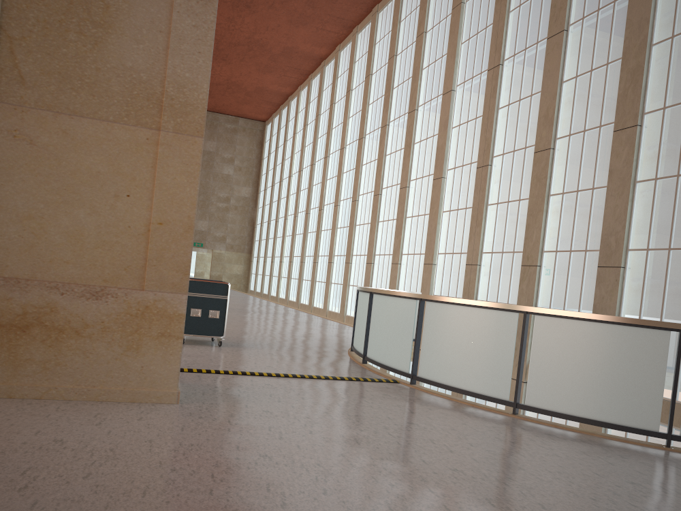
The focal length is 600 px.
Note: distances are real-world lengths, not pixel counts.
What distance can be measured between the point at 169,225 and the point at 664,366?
23.3 feet

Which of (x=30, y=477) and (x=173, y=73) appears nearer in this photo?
(x=30, y=477)

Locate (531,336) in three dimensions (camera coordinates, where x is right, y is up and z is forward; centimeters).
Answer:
(571, -243, 1788)

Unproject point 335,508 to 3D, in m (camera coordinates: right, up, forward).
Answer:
(-0.04, -2.05, 4.78)

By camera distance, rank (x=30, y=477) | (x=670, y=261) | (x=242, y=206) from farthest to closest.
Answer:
(x=242, y=206)
(x=670, y=261)
(x=30, y=477)

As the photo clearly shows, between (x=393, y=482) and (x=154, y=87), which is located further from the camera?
(x=154, y=87)

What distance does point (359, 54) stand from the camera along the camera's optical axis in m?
36.7

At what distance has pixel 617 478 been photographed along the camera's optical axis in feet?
21.4

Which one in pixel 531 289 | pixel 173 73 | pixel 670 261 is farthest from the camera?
pixel 531 289

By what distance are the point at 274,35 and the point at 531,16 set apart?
23.6 meters

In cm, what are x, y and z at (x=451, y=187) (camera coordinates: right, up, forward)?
(437, 268, 2388)

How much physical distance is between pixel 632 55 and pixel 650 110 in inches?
63.8

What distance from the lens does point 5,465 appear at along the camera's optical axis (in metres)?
4.98

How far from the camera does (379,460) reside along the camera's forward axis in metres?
6.27

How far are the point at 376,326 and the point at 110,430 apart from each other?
7.60 meters

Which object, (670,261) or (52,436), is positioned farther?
(670,261)

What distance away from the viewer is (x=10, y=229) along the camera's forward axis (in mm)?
7310

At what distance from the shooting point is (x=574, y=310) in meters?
16.4

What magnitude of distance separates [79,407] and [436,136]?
2098cm

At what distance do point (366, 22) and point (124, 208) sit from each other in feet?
102

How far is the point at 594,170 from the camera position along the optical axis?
16437 millimetres

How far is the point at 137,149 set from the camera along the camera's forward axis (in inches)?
307

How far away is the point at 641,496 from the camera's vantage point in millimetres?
5971
